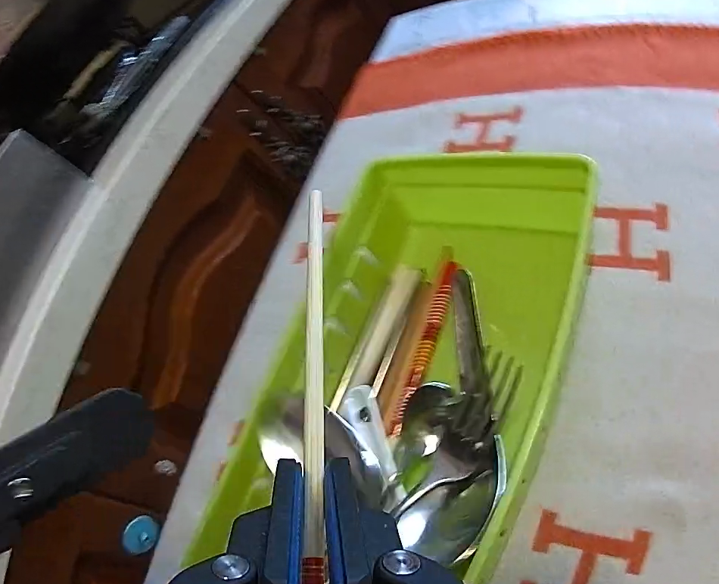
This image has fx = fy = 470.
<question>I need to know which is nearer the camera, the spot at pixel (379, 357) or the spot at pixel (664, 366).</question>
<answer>the spot at pixel (664, 366)</answer>
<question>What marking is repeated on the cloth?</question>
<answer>Orange-red letter H</answer>
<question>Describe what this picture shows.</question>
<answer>A black gripper holds a pale wooden chopstick over a lime green tray of spoons, chopsticks and other utensils, on a white cloth with orange-red markings.</answer>
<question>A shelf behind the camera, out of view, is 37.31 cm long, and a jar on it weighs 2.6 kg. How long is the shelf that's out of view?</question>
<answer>37.31 cm</answer>
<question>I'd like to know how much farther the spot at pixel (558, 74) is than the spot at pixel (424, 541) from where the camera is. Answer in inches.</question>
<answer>4.5 inches</answer>
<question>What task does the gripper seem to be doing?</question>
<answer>Sorting or moving utensils</answer>
